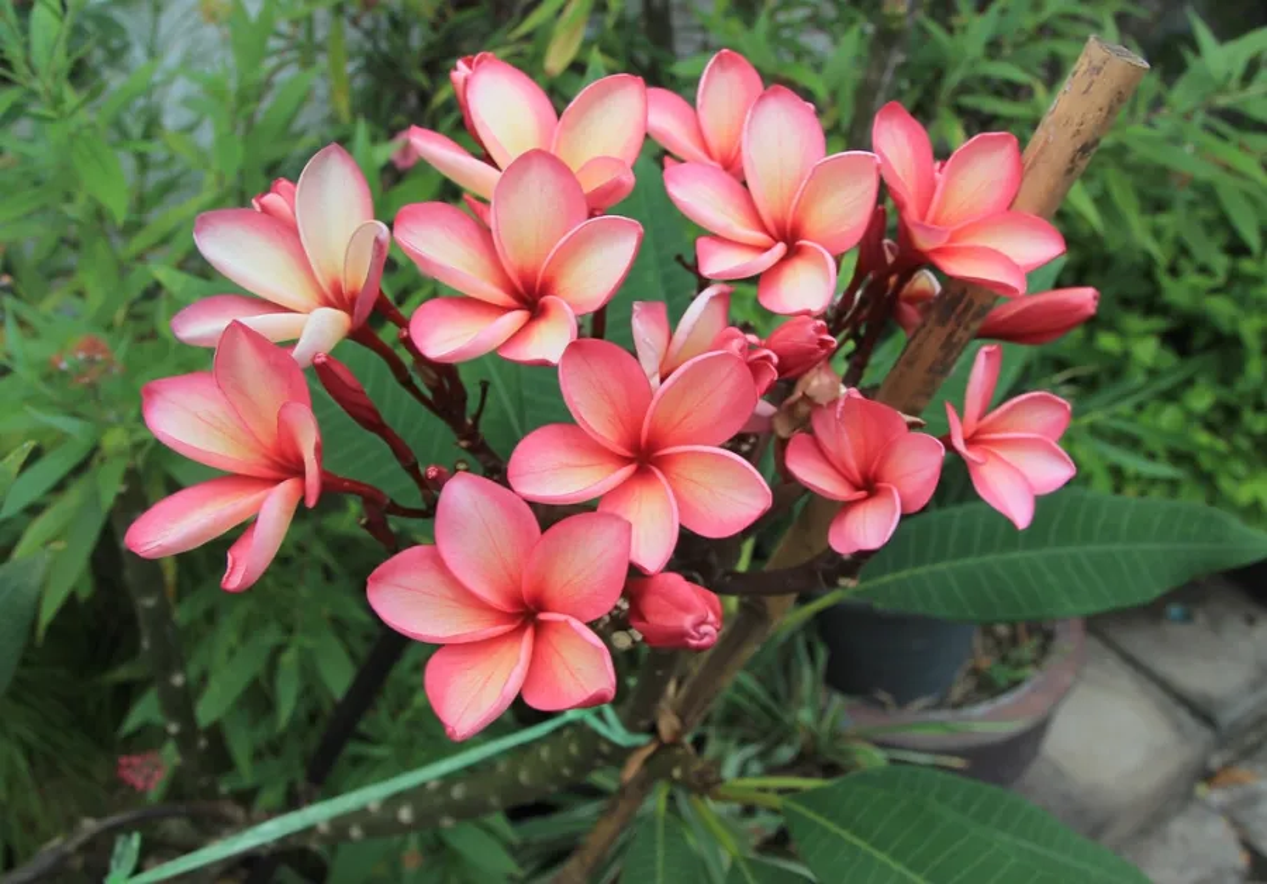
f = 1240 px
- What does the flower petal seen at (432, 601) measure across?
- 0.023m
- Is the small pink flower seen at (506, 605) more than 0.03m wide, edge to edge?
A. Yes B. No
- A
- how far away is the flower petal seen at (432, 601) from the camera in this shot
A. 0.736m B. 0.335m
- B
- How distant is the black plastic pot seen at (891, 653) from the flower petal seen at (432, 601)?
A. 1.079m B. 4.186m C. 2.126m
- A
- How long is the pink plumeria flower seen at (237, 444) in actual size?
A. 0.049m B. 0.035m C. 0.069m D. 0.098m
- C
- The flower cluster, length end to end?
A. 2.238m B. 0.268m C. 1.104m D. 0.544m
- B
- Check the length of the flower petal seen at (432, 601).
A. 0.346m B. 0.168m C. 0.040m D. 0.082m
- C
